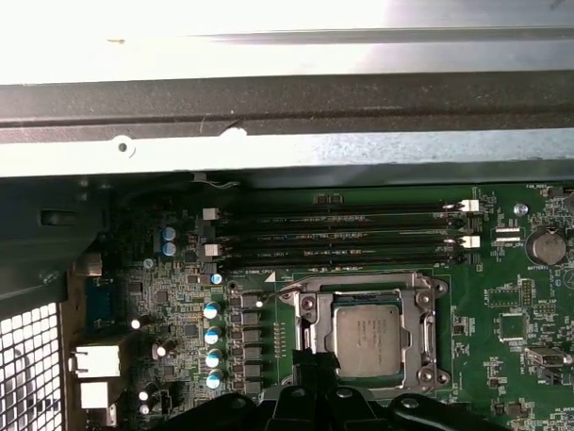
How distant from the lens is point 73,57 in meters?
0.253

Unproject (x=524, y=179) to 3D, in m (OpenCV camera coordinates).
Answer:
(0.145, -0.022, 0.224)

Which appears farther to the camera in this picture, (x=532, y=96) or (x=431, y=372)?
(x=431, y=372)

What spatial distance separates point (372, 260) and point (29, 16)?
10.72 inches

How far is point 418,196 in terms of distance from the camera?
0.740 feet

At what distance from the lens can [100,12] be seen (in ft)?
0.820

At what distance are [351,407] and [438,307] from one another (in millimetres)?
144

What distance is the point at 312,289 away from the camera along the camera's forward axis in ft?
0.735

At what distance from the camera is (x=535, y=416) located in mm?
225

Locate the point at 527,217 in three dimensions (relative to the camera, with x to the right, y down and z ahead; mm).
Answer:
(149, 1, 227)

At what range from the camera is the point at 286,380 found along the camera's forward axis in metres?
0.222

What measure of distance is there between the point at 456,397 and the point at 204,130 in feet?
0.759

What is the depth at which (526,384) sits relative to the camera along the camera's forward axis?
0.739ft

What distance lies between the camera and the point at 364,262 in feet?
0.734

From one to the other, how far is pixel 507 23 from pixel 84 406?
352mm

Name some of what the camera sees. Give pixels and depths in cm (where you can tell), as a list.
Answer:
- cpu cover (367, 284): 22.4 cm
- thin wire lever (277, 294)

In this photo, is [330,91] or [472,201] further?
[472,201]

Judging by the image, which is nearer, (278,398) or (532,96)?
(532,96)
